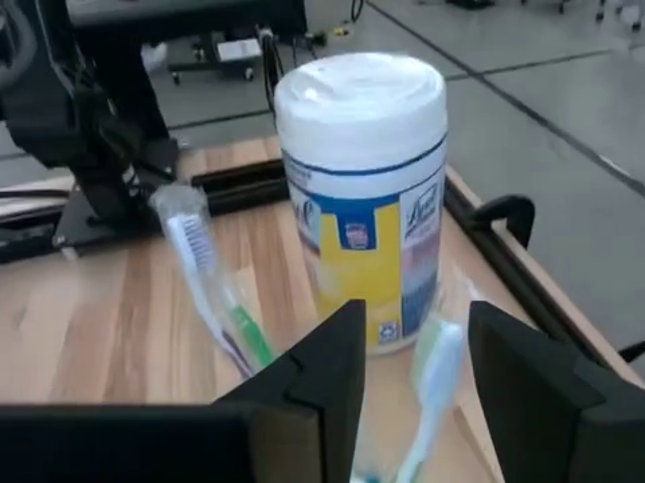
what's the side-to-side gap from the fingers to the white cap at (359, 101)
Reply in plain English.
From here, 2.0 centimeters left.
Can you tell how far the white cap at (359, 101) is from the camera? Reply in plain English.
It's 24.2 centimeters away.
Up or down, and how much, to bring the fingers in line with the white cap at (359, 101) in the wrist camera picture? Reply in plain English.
Roughly 4.4 centimeters up.
